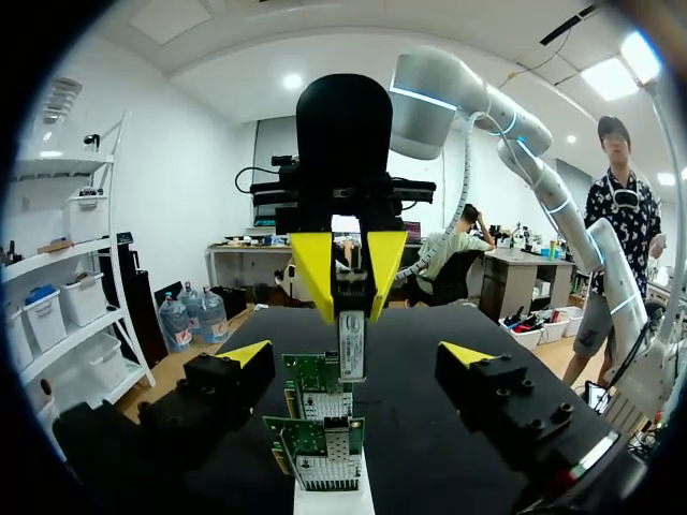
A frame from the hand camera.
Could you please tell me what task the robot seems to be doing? Plugging a module into a circuit board
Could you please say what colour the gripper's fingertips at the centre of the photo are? Bright yellow
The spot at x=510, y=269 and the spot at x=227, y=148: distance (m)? 3.62 metres
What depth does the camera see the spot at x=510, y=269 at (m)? 1.56 metres
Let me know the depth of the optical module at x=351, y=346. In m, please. 0.11 metres
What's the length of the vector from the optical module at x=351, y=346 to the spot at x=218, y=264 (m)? 3.06 metres
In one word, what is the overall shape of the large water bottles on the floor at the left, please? Cylindrical
